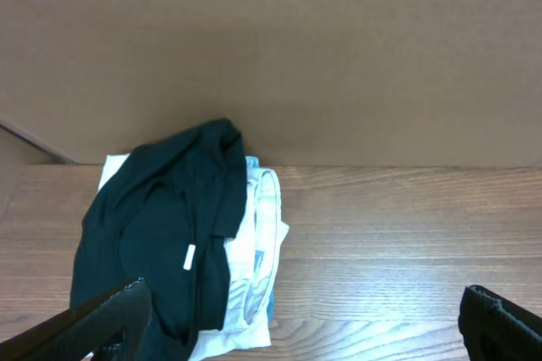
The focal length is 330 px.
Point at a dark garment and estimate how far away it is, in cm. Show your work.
Pixel: (169, 205)
Opposite edges: (84, 221), (223, 246)
Apparent span = sqrt((223 - 84)**2 + (246 - 221)**2) = 141 px
Real span ~ 17.3 cm
Depth = focal length * real span / apparent span = 330 * 17.3 / 141 = 40.5 cm
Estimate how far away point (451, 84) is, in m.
0.371
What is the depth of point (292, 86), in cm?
37.6
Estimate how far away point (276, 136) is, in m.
0.482
